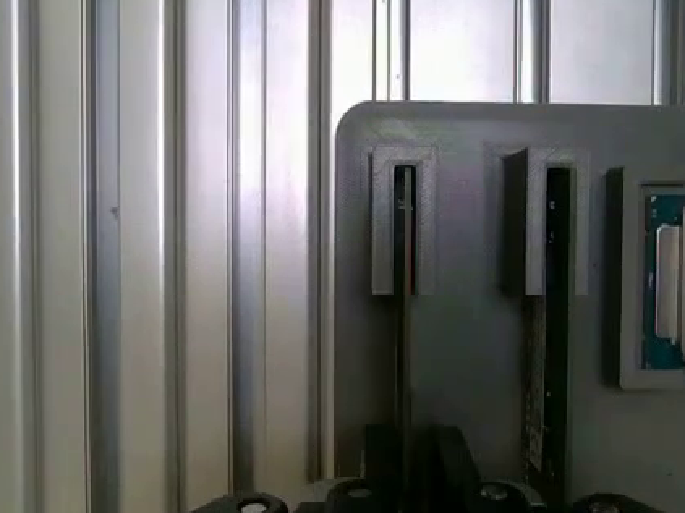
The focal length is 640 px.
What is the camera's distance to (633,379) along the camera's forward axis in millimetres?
162

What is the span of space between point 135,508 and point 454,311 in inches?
4.20

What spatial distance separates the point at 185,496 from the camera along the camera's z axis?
184 mm

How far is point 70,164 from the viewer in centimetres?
18.1

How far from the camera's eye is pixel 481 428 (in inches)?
6.79

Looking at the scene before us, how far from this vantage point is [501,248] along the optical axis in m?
0.17

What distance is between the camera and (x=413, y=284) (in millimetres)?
150

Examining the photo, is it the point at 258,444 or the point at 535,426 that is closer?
the point at 535,426

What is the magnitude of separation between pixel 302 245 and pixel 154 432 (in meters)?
0.07

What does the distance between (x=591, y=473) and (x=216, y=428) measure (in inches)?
4.16

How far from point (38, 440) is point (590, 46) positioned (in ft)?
0.63

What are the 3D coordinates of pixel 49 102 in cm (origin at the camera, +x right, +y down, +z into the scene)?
(-8.2, -4.3, 18.1)

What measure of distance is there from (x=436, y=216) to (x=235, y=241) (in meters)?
0.06

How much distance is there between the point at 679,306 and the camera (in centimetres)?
15.9

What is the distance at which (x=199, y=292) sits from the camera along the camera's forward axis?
7.18 inches

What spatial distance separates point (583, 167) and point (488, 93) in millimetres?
43

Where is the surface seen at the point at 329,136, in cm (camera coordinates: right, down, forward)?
(-0.4, -3.4, 18.0)

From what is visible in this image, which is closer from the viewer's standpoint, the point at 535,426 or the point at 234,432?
the point at 535,426

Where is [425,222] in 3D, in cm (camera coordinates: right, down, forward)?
(1.9, -0.8, 14.9)

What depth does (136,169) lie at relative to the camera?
0.18 meters
